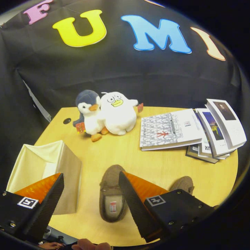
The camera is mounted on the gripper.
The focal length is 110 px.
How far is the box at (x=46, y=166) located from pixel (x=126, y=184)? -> I'd say 0.470 meters.
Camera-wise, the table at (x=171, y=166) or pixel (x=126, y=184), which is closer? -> Should be pixel (x=126, y=184).
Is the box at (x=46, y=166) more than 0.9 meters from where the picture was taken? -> no
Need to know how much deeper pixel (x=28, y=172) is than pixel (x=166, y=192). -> Approximately 0.187 meters.
